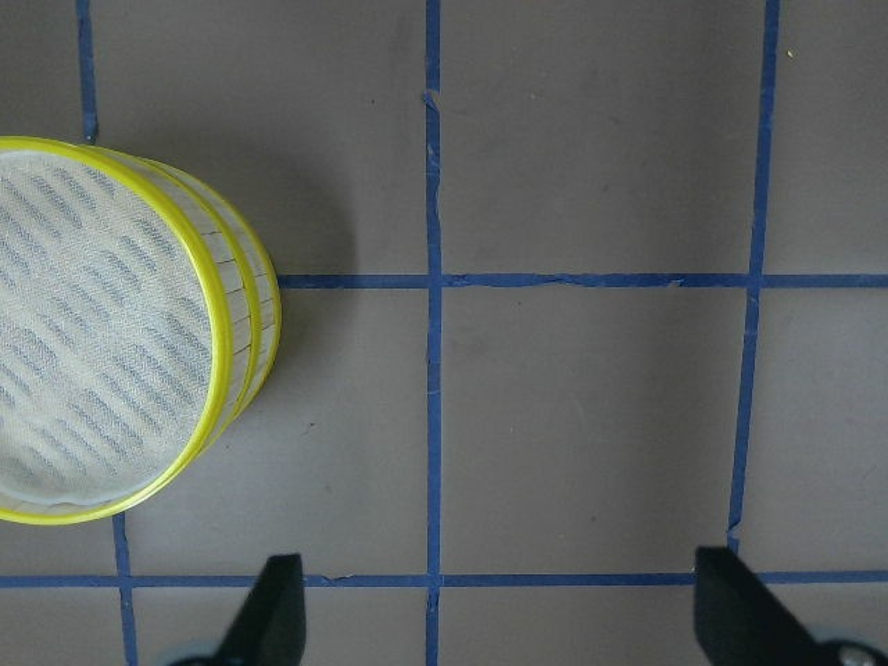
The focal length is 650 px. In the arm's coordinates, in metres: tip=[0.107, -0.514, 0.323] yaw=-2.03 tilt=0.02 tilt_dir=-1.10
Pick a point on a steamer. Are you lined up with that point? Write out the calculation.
Steamer: at (208, 373)
Going straight down, the gripper lands at: (459, 368)
Gap right in the picture ≈ -0.153 m
Gap up in the picture ≈ 0.015 m
Picture right, in the arm's axes = (cos(yaw), sin(yaw)) = (cos(-2.03), sin(-2.03)) = (-0.443, -0.896)
Picture up, in the arm's axes = (-sin(yaw), cos(yaw)) = (0.896, -0.443)
Move = gap right * picture right + gap up * picture up = -0.153 * (-0.443, -0.896) + 0.015 * (0.896, -0.443) = (0.081, 0.130) m
Target = tip + move = (0.107, -0.514) + (0.081, 0.130) = (0.188, -0.384) m
Length of the move = sqrt(0.081^2 + 0.130^2) = 0.153 m
Lined up (within 0.02 m)? 0.153 >= 0.02, so no
